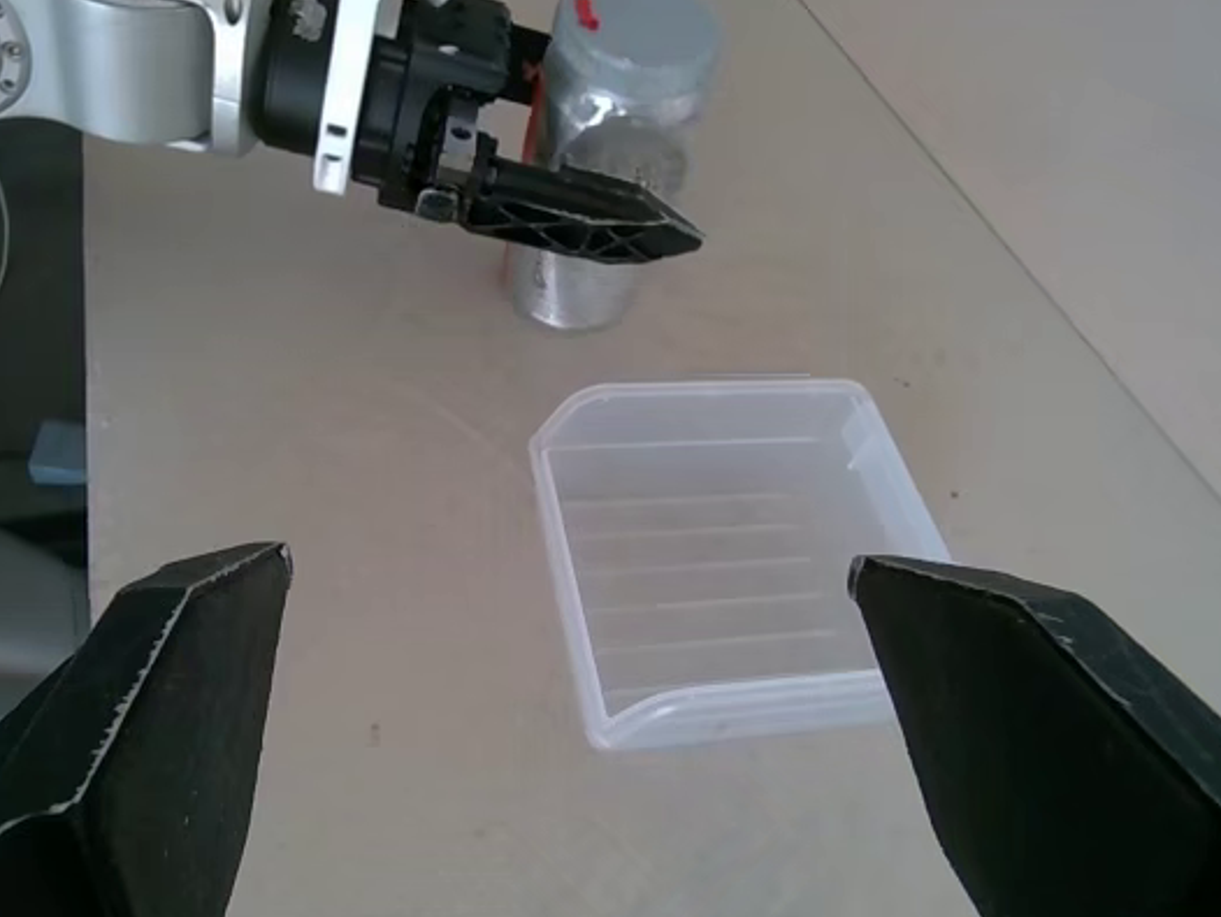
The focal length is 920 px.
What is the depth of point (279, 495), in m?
0.308
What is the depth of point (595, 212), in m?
0.281
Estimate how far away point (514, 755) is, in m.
0.272
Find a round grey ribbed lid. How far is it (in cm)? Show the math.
Position in the image: (634, 35)
Edge pixels: (554, 22), (719, 52)
Apparent span = sqrt((719 - 554)^2 + (52 - 22)^2) = 168 px
Actual span ≈ 5.2 cm
Depth = focal length * actual span / apparent span = 920 * 5.2 / 168 = 28.5 cm
